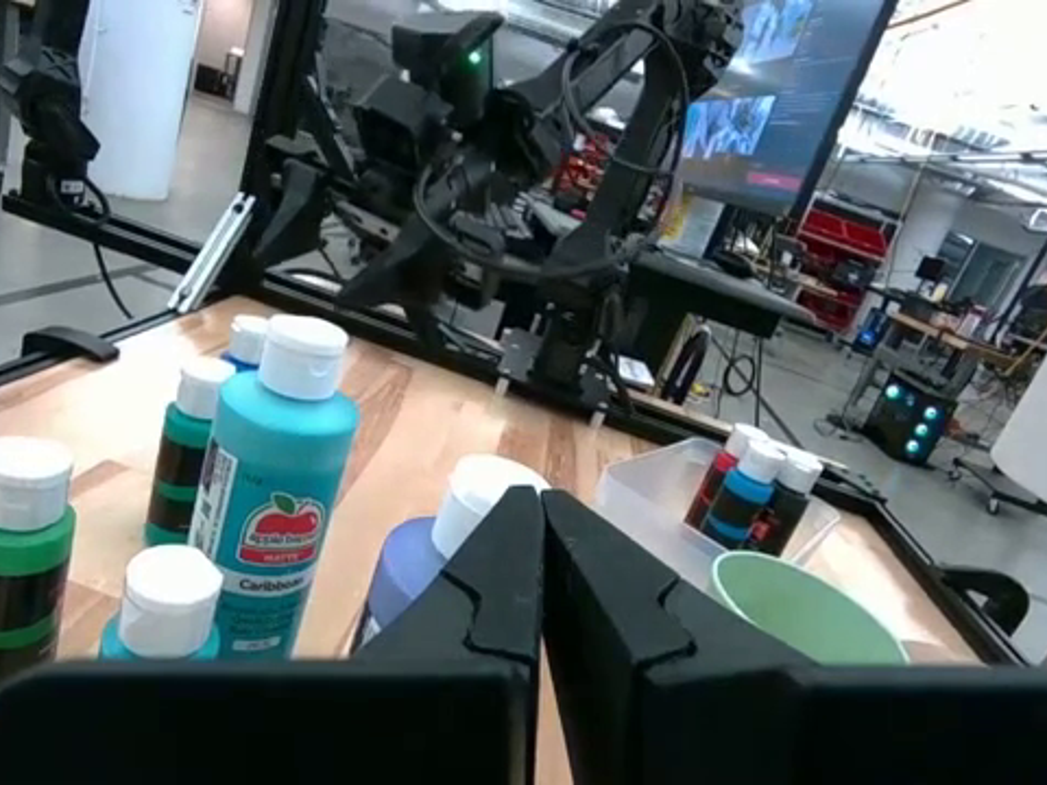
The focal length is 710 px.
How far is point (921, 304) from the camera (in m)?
4.349
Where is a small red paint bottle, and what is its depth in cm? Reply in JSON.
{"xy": [747, 432], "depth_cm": 53.9}
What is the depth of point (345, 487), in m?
0.479
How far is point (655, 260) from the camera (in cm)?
120.7
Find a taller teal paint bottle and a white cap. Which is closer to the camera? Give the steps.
Taller teal paint bottle: at (286, 417), depth ≈ 23.7 cm
White cap: at (171, 574), depth ≈ 20.7 cm
Comparison: 20.7 < 23.7
Closer to the camera: white cap
